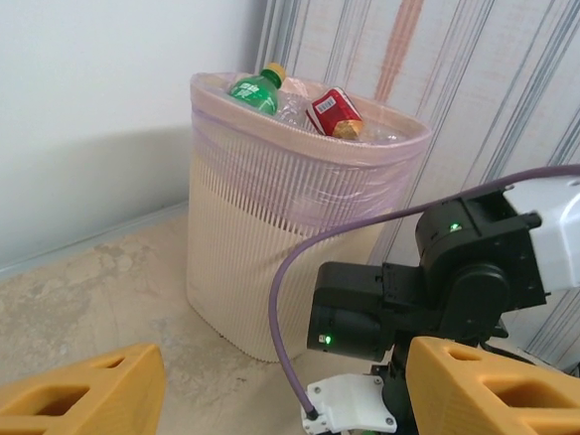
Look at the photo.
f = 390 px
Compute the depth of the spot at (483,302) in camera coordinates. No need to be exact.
24 cm.
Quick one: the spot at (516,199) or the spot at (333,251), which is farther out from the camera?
The spot at (333,251).
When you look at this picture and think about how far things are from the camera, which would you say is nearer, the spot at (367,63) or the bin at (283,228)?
The bin at (283,228).
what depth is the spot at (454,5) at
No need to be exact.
61 cm.
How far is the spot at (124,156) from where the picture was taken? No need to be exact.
70 cm.
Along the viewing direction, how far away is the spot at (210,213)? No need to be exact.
43 cm.
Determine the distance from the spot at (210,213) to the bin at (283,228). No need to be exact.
10 cm.
